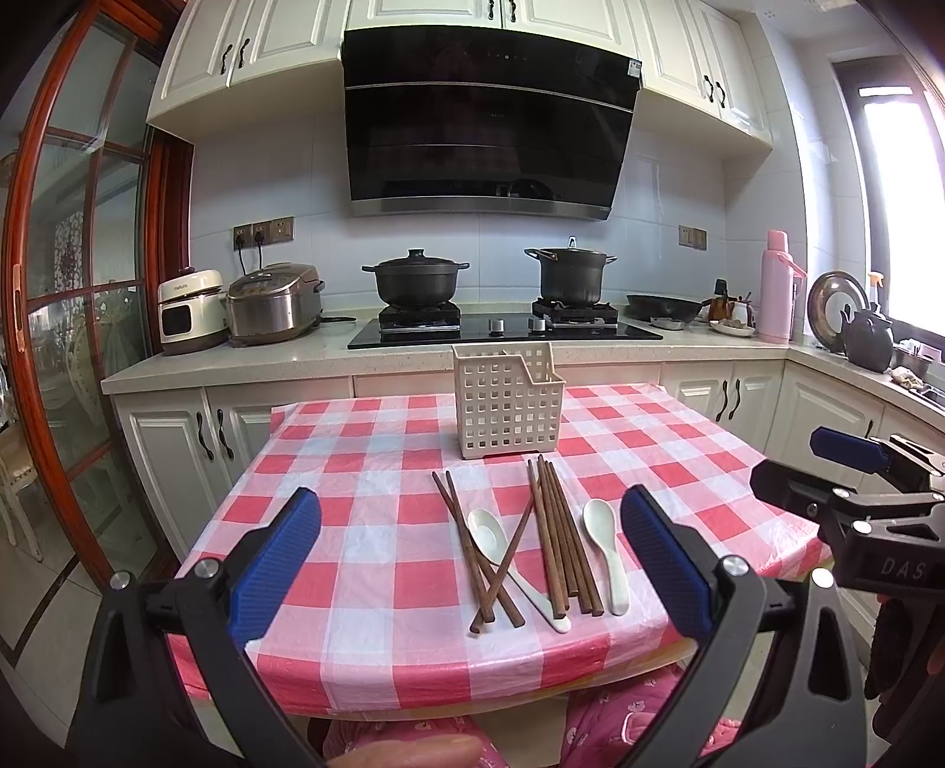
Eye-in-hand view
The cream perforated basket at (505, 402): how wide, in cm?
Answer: I'd estimate 14.5 cm.
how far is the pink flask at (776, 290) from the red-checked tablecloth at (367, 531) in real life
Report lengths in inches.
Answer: Around 52.2 in.
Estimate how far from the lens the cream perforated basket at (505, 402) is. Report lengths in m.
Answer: About 0.482 m.
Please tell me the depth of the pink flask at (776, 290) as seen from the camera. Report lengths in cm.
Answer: Its depth is about 86.2 cm.
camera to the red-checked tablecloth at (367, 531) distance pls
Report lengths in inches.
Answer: About 14.0 in.
